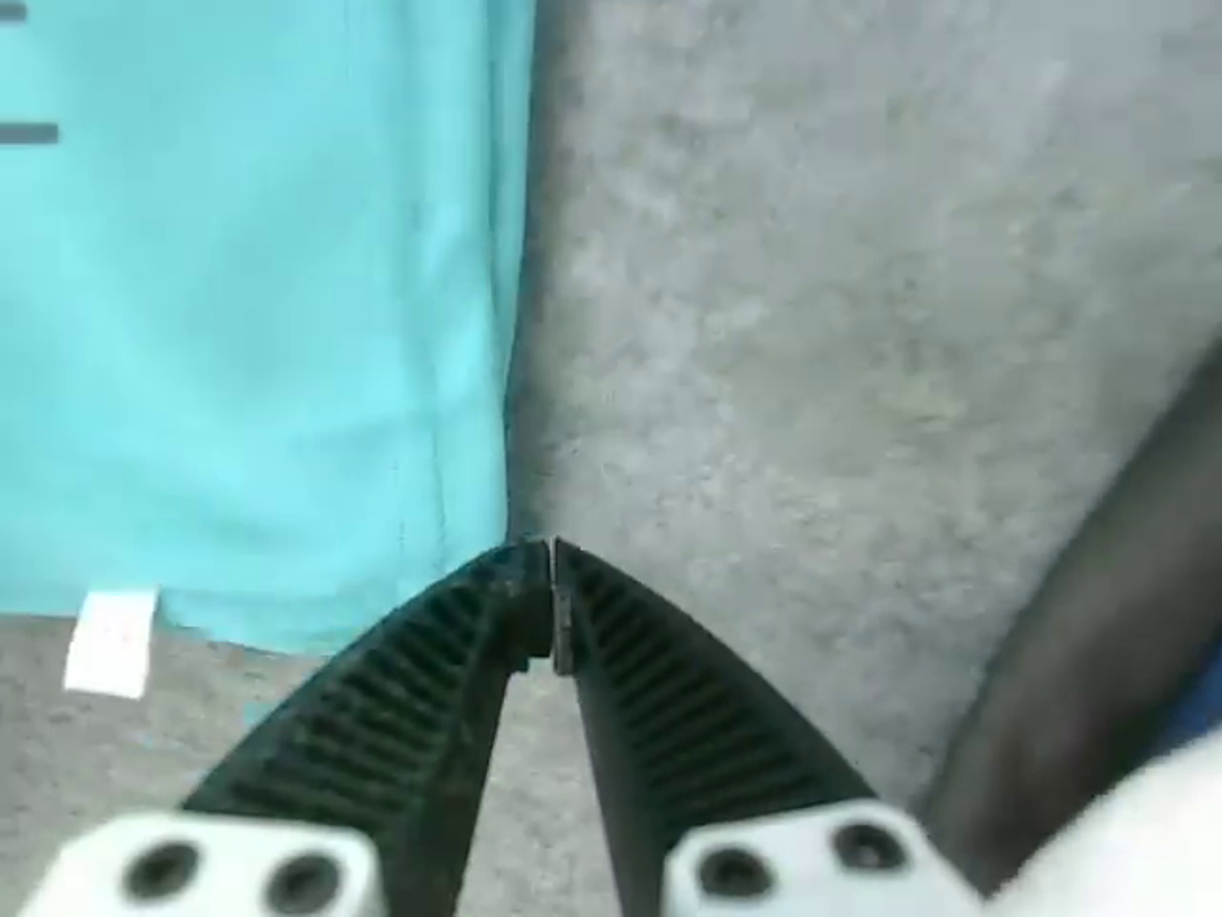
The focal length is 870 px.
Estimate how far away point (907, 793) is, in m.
0.198
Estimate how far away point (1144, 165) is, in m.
0.133
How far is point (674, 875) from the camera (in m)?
0.074
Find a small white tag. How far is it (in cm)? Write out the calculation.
Location: (107, 650)
Edge pixels: (72, 636), (150, 645)
Span in the image = √((150 - 72)² + (645 - 636)²) = 79 px
True span ≈ 1.6 cm
Distance from the camera = focal length · true span / span in the image = 870 · 1.6 / 79 = 17.6 cm
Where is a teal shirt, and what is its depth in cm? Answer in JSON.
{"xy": [260, 247], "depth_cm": 14.5}
